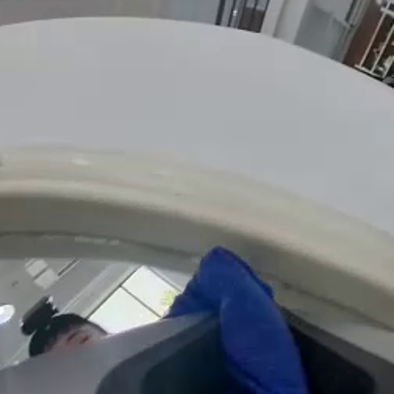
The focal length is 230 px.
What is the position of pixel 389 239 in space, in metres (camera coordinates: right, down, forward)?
(0.118, 0.028, 0.115)

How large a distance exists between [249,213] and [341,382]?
0.087 metres

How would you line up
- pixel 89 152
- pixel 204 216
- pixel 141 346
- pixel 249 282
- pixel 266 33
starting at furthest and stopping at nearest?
pixel 266 33 → pixel 89 152 → pixel 204 216 → pixel 249 282 → pixel 141 346

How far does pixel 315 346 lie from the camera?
7.0 cm

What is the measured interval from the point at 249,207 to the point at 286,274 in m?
0.044

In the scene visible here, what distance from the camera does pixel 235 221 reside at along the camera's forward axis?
0.119 meters

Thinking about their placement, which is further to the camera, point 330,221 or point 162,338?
point 330,221

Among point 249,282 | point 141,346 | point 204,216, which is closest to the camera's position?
point 141,346

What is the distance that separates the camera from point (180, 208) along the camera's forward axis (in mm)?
123

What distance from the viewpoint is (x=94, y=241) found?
0.467 feet

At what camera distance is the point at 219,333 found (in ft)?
0.295

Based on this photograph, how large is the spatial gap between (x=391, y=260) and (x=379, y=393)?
0.094 metres

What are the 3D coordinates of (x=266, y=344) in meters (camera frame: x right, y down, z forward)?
(0.025, 0.058, 0.080)

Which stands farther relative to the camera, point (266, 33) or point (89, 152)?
point (266, 33)

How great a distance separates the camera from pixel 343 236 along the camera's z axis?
11.4 cm

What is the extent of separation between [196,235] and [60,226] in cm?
7.9

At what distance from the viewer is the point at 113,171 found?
0.136 m

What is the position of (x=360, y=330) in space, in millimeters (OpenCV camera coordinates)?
(59, 52, 68)

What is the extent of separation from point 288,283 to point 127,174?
0.112 m

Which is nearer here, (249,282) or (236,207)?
(249,282)

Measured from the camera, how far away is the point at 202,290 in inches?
4.10

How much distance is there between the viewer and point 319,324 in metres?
0.081

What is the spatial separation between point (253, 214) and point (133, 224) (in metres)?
0.065
